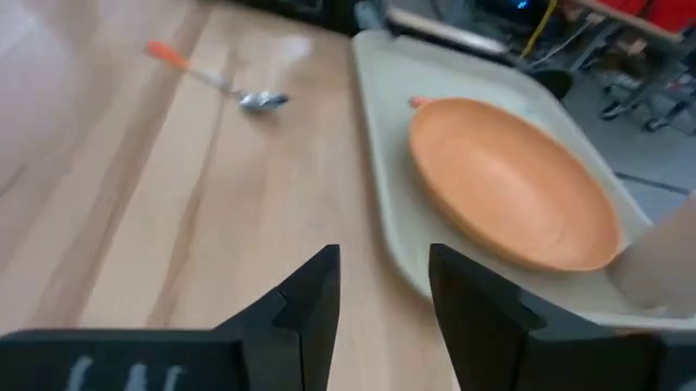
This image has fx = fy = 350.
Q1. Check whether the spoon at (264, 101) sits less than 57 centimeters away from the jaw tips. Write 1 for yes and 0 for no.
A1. 1

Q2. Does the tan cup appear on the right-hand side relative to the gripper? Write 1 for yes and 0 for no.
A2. 1

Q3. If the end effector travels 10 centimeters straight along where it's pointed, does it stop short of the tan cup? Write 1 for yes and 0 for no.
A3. 1

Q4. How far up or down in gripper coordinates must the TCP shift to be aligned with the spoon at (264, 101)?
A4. up 2.4 centimeters

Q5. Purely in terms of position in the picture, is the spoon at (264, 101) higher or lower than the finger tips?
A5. higher

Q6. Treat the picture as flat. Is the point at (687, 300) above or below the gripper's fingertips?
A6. below

